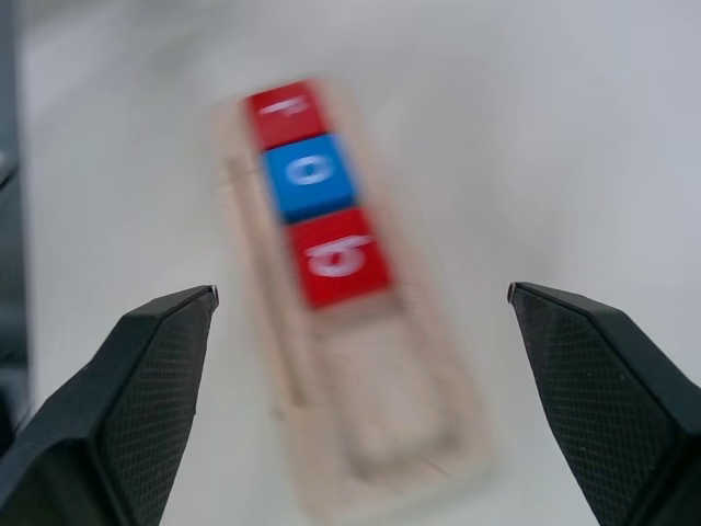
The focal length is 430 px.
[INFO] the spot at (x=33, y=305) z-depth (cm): 16.6
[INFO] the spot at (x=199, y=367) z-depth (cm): 9.2
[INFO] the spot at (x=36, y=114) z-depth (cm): 21.0
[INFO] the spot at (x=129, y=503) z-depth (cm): 6.1
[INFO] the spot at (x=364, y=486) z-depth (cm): 12.5
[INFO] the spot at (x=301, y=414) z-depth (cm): 13.4
